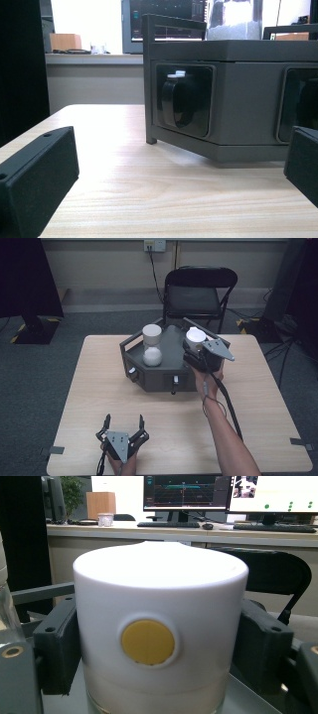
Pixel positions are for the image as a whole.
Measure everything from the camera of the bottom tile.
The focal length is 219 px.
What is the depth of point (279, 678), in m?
0.075
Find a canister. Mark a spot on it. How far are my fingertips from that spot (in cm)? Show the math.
Where the fingertips would meet: pixel (149, 606), depth ≈ 11.2 cm
Canister: pixel (160, 583), depth ≈ 6.0 cm
Forward = object depth − fingertip depth = 6.0 − 11.2 = -5.2 cm
Right of the fingertips ≈ -0.1 cm
Down from the fingertips ≈ -0.9 cm
Total distance = √(forward² + right² + down²) = √((-5.2)² + (-0.1)² + (-0.9)²) = 5.3 cm
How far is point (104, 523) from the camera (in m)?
1.656
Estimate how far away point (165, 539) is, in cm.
142.6
